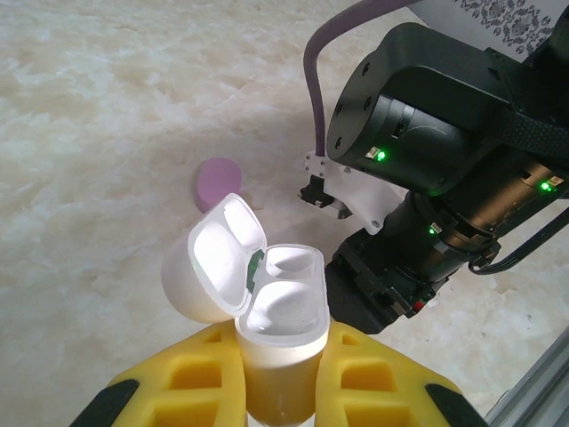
> What's farther from the viewpoint: the charging case at pixel (x=283, y=307) or the surface at (x=416, y=382)? Use a full sentence.
In this photo, of the charging case at pixel (x=283, y=307) and the surface at (x=416, y=382), the more distant one is the charging case at pixel (x=283, y=307).
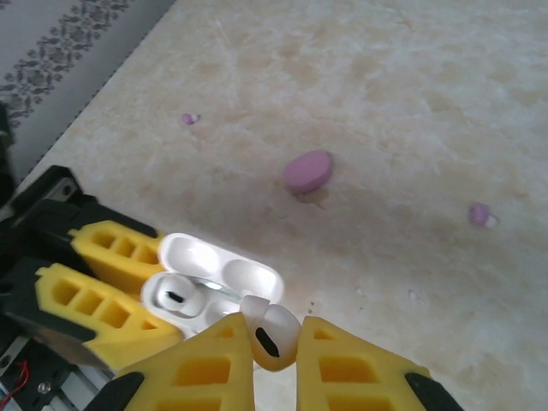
> What's farther from the viewpoint: the surface at (x=515, y=213) or the beige marble-look table at pixel (x=411, y=77)? Use a full sentence.
In this photo, of the surface at (x=515, y=213) and the beige marble-look table at pixel (x=411, y=77), the more distant one is the beige marble-look table at pixel (x=411, y=77).
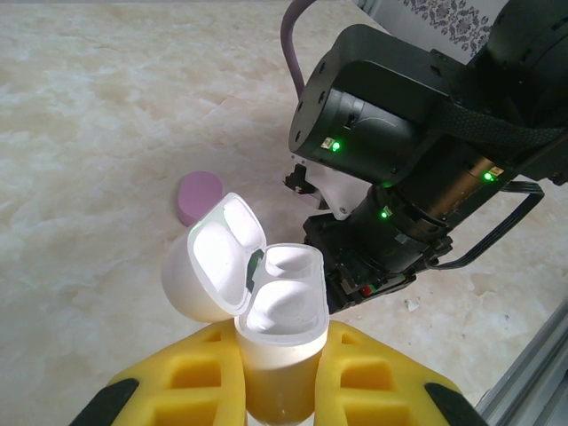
> What's farther from the viewpoint: the pink pebble-shaped case at pixel (x=200, y=196) or the white charging case at pixel (x=277, y=312)? Use a full sentence.
In this photo, of the pink pebble-shaped case at pixel (x=200, y=196) and the white charging case at pixel (x=277, y=312), the more distant one is the pink pebble-shaped case.
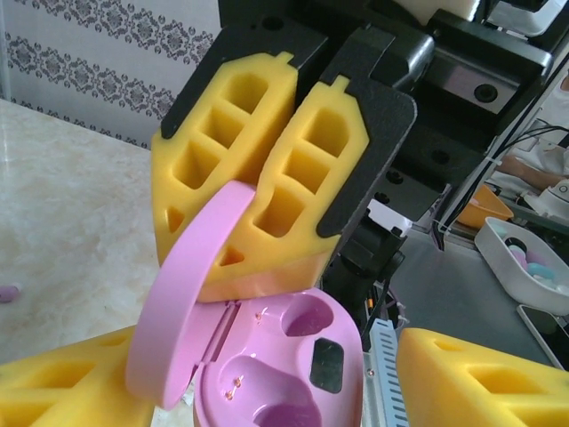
> What's farther from the viewpoint: the lid at pixel (x=192, y=286) or the surface at (x=411, y=76)? Use a full sentence.
In this photo, of the lid at pixel (x=192, y=286) and the surface at (x=411, y=76), the more distant one is the surface at (x=411, y=76).
